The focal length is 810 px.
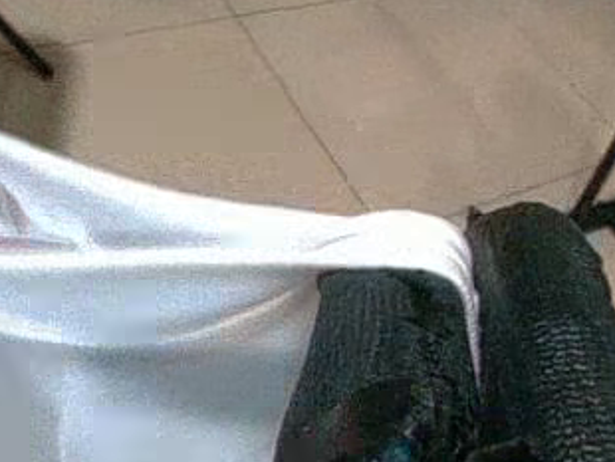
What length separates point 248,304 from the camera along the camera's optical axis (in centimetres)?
9.0

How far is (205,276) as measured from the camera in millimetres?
88

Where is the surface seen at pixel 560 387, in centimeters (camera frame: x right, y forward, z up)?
(1.9, 6.0, -1.2)

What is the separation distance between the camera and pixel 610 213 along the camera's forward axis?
117.2 cm

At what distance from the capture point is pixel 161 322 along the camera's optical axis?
9.8 centimetres

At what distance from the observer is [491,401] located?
0.066 m

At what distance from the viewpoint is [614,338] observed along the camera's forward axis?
65 mm

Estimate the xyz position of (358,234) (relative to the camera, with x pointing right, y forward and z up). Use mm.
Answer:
(5, 82, 0)

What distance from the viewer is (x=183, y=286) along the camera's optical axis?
0.298ft

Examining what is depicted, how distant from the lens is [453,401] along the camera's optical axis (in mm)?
66

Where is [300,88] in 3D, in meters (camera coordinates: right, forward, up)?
(-0.009, 1.296, 0.232)

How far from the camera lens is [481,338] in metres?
0.071
